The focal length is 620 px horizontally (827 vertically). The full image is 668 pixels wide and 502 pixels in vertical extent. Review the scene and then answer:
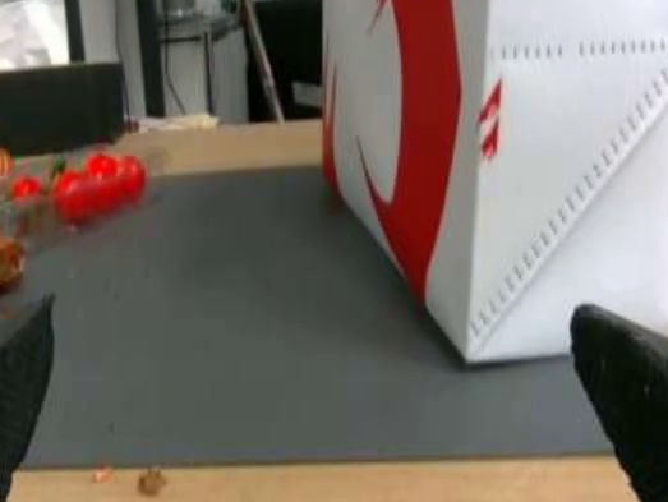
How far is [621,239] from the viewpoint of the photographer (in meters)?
0.269

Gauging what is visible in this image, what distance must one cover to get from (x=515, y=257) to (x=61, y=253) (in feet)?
0.986

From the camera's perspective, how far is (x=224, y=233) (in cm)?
43.5

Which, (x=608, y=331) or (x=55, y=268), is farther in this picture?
(x=55, y=268)

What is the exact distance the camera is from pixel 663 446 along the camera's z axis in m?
0.100

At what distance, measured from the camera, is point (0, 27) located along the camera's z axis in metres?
0.734

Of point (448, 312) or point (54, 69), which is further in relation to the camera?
point (54, 69)

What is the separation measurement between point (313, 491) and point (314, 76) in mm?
2575

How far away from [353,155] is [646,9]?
0.172 meters

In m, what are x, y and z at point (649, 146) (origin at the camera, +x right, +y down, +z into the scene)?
(0.124, -0.031, 0.265)

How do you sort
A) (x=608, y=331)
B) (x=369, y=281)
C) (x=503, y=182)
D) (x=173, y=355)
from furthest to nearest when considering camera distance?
1. (x=369, y=281)
2. (x=173, y=355)
3. (x=503, y=182)
4. (x=608, y=331)

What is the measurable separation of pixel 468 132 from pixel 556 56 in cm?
3.7

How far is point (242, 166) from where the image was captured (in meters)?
0.612

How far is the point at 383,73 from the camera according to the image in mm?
322

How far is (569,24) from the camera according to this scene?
0.245 metres

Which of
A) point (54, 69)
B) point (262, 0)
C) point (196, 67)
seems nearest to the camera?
point (54, 69)

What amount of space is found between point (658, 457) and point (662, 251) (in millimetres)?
195

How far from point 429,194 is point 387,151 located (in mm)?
47

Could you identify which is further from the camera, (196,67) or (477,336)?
(196,67)

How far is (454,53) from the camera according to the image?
0.845ft

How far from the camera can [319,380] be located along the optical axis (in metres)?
0.265

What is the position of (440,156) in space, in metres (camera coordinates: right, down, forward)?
(0.044, -0.030, 0.274)

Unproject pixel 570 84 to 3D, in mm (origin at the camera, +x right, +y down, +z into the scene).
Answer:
(88, -47, 249)
